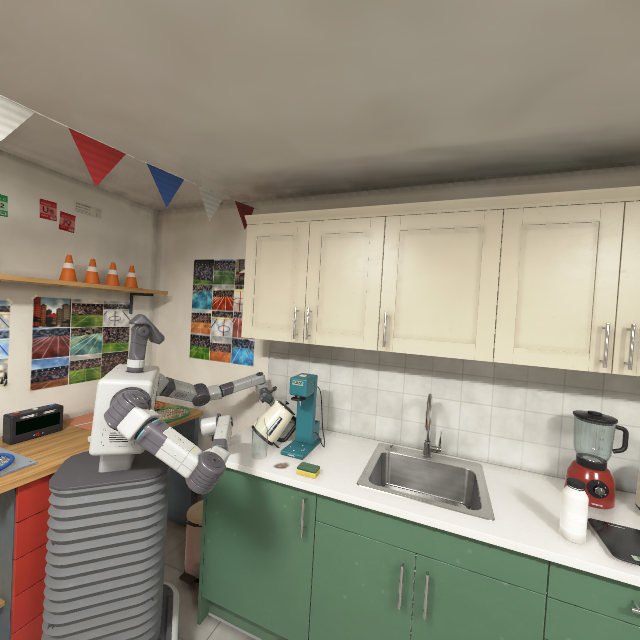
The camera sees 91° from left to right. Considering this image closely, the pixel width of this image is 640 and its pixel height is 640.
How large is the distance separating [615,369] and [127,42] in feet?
6.477

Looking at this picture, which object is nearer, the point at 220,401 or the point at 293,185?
the point at 293,185

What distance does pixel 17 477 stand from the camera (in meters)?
1.332

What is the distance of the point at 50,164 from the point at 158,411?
5.353ft

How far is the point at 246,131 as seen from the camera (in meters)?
1.336

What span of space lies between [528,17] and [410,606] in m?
1.928

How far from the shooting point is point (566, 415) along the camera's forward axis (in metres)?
1.521

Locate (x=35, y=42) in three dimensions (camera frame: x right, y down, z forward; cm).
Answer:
(-84.3, -82.2, 93.3)

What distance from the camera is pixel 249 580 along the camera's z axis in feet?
4.971

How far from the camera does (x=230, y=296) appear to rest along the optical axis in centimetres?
226.1

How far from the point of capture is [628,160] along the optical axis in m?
1.391

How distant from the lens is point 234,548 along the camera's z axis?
154.8cm

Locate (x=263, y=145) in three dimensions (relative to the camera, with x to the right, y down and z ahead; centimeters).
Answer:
(-25.9, -80.0, 144.2)

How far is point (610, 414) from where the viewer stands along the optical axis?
1.458m

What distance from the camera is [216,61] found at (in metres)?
0.965

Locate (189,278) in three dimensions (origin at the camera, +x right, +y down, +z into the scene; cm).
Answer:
(-99.8, -31.8, 240.8)

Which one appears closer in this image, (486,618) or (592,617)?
(592,617)

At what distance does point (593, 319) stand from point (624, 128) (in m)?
0.717

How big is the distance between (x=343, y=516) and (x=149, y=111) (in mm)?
1828

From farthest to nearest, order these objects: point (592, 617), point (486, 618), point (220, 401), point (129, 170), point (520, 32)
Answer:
1. point (220, 401)
2. point (129, 170)
3. point (486, 618)
4. point (592, 617)
5. point (520, 32)

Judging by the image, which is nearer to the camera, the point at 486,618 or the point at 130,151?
the point at 486,618

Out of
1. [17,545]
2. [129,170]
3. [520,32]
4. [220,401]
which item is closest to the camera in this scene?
[520,32]

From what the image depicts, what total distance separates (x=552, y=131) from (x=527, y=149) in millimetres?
135
